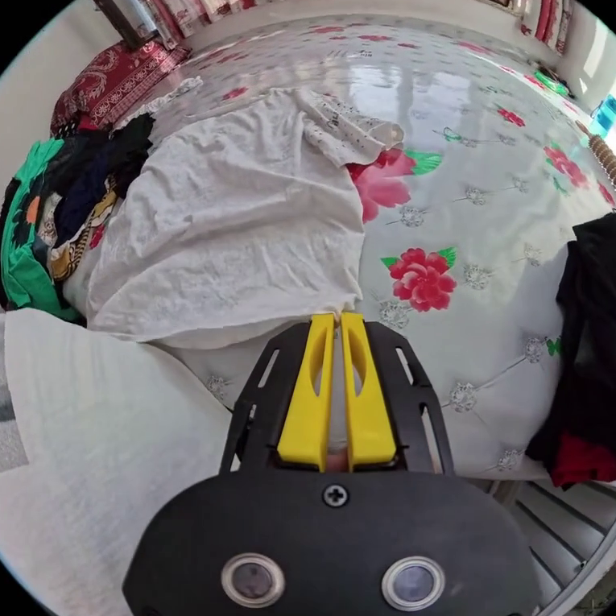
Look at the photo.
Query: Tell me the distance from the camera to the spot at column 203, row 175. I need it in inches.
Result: 16.6 inches.
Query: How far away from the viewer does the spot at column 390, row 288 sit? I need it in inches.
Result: 11.1 inches.
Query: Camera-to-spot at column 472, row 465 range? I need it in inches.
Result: 8.0 inches.
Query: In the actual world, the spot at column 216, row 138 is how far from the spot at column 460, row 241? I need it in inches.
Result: 23.3 inches.
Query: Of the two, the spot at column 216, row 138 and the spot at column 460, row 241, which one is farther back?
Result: The spot at column 216, row 138.
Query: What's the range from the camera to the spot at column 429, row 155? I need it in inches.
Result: 12.8 inches.
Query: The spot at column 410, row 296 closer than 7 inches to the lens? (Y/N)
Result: N.
